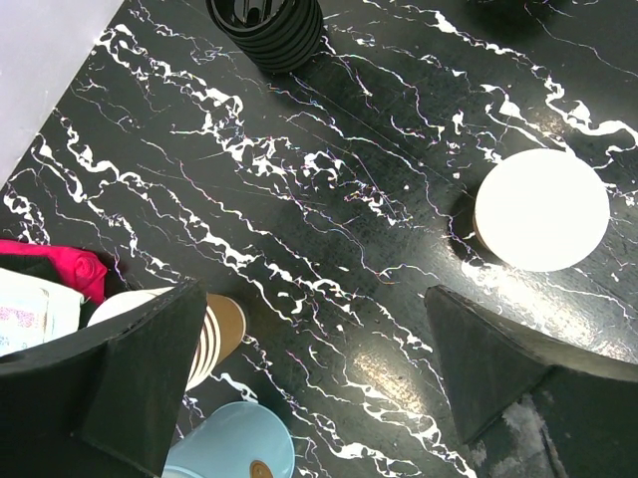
**Question:** Tell me the distance between the camera and the spot at (204, 100).
A: 965 mm B: 297 mm C: 651 mm D: 439 mm
**Answer:** D

**Question:** the depth at the spot at (93, 137)?
A: 1015 mm B: 468 mm
**Answer:** B

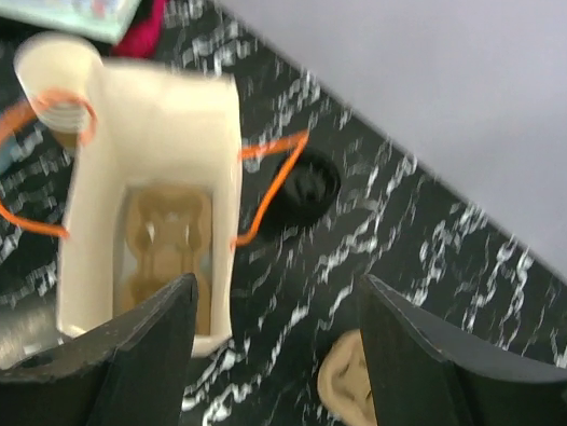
**Question:** Tell me the distance between the camera and the spot at (127, 201).
A: 1103 mm B: 2290 mm C: 531 mm D: 256 mm
**Answer:** C

**Question:** the depth at the spot at (49, 329)?
A: 263 mm B: 1737 mm C: 926 mm D: 493 mm
**Answer:** D

